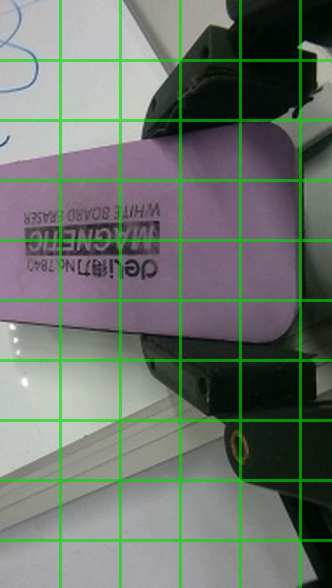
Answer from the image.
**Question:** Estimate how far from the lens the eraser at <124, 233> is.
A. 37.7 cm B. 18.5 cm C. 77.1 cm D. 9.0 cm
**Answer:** D. 9.0 cm

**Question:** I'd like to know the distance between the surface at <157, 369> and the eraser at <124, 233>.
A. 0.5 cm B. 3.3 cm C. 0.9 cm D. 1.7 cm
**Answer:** B. 3.3 cm

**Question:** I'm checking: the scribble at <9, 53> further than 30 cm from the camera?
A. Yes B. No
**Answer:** B. No

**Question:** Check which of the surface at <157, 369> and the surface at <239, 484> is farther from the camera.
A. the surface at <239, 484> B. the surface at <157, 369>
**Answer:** A. the surface at <239, 484>

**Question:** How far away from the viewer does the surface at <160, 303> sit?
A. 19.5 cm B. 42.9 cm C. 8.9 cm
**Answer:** C. 8.9 cm

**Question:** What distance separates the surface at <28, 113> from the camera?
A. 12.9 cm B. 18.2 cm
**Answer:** B. 18.2 cm

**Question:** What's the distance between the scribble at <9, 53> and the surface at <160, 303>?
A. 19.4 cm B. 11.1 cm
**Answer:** A. 19.4 cm

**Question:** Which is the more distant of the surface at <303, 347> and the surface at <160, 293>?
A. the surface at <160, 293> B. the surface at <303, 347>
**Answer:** B. the surface at <303, 347>

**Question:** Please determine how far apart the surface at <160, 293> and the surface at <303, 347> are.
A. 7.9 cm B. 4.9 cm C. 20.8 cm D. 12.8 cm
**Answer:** B. 4.9 cm

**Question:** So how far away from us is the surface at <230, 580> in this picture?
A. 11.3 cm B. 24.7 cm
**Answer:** A. 11.3 cm

